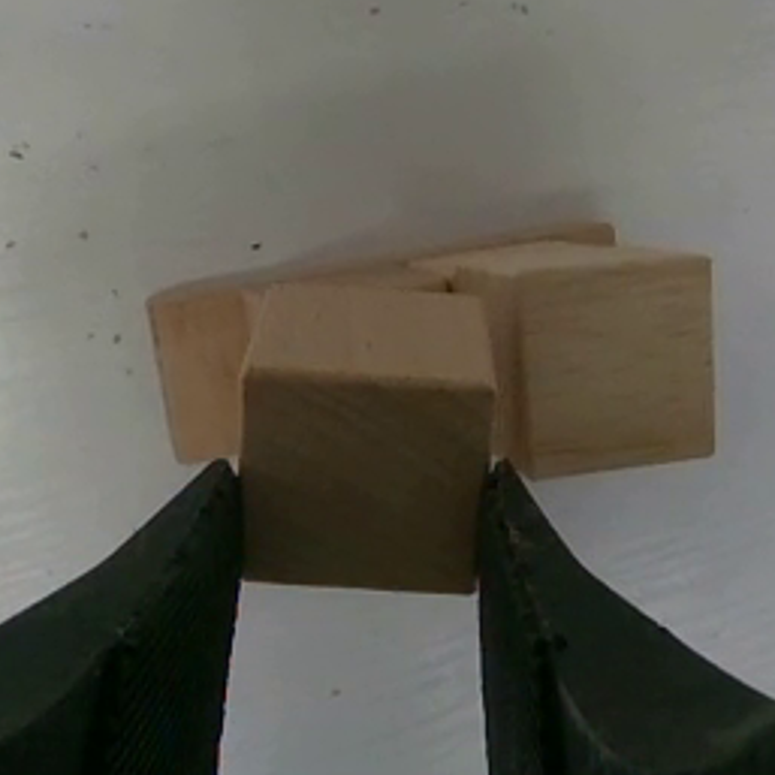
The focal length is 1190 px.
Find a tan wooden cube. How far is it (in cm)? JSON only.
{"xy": [366, 381], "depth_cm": 13.8}
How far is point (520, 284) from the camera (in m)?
0.163
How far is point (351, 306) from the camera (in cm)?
15.6
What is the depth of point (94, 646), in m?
0.088
